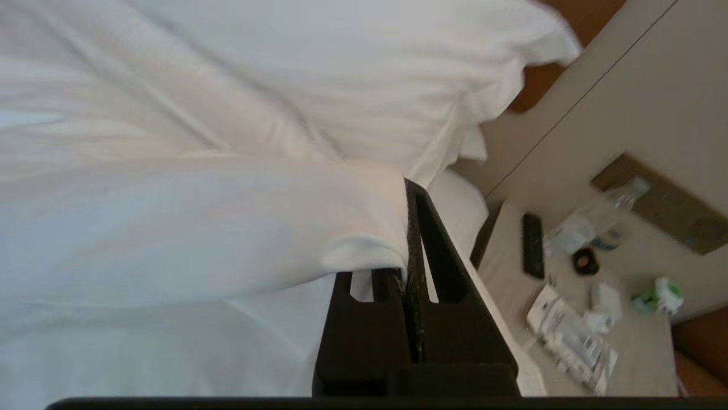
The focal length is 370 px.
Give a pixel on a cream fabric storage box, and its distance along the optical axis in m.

Can't see any cream fabric storage box.

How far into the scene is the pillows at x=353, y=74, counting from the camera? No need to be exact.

Approximately 0.51 m.

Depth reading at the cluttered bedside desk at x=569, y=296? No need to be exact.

Approximately 0.76 m.

